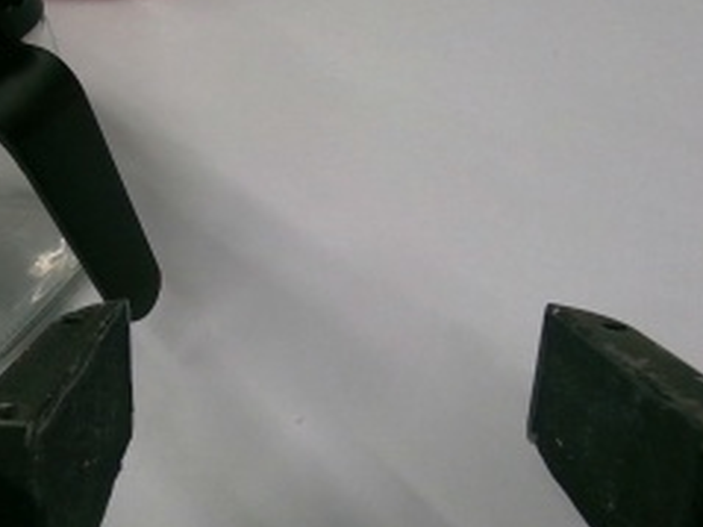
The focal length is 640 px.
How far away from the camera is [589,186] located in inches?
7.67

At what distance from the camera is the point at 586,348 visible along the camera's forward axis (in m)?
0.09

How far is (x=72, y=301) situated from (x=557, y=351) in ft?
0.41

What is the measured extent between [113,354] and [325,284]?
0.291ft

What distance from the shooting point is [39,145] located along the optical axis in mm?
104

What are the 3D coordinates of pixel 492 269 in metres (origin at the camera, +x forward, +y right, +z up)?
(0.173, 0.036, -0.002)

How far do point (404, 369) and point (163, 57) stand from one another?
0.559 ft

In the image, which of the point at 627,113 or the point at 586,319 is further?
the point at 627,113

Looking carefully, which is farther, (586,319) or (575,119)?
(575,119)

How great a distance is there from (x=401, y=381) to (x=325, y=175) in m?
0.08

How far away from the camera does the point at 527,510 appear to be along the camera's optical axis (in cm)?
12.8

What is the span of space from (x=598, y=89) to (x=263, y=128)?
0.372 feet

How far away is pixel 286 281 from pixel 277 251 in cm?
1.1

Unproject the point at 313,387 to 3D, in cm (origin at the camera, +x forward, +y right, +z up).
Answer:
(14.7, -0.9, -2.9)

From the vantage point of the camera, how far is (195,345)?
155mm

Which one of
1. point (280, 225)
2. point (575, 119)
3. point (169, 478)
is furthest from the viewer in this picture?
point (575, 119)

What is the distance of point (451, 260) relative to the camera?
0.17 metres

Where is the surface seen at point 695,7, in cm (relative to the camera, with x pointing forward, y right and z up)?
(26.7, 13.0, 9.7)

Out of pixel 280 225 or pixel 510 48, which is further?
pixel 510 48

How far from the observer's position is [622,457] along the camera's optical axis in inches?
3.11

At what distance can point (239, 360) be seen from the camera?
5.99 inches

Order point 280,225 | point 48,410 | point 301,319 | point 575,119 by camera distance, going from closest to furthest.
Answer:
point 48,410
point 301,319
point 280,225
point 575,119

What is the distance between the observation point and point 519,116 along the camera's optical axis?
220mm
